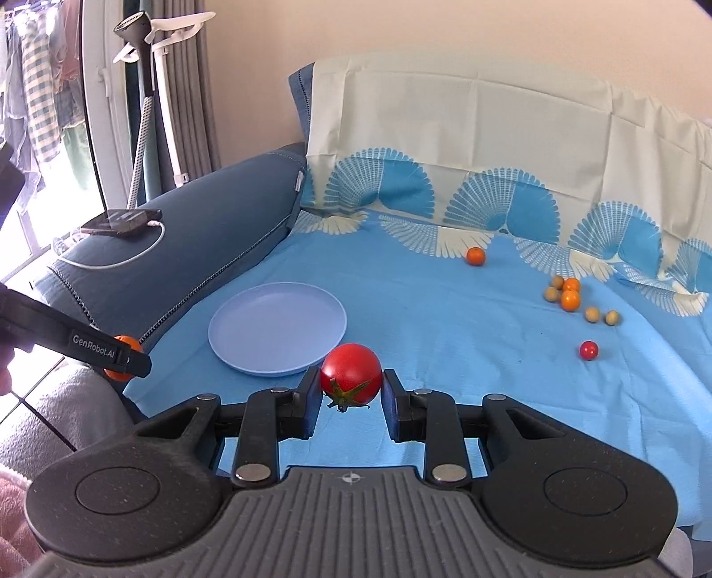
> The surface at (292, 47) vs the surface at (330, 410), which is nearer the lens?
The surface at (330, 410), I think.
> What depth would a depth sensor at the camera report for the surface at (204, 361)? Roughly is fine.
About 42 cm from the camera.
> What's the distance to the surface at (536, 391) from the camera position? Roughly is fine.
That's 37 cm.
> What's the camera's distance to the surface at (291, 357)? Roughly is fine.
Approximately 43 cm.
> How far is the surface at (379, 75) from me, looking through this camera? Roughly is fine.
Close to 64 cm.
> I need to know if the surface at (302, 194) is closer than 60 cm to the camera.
nope
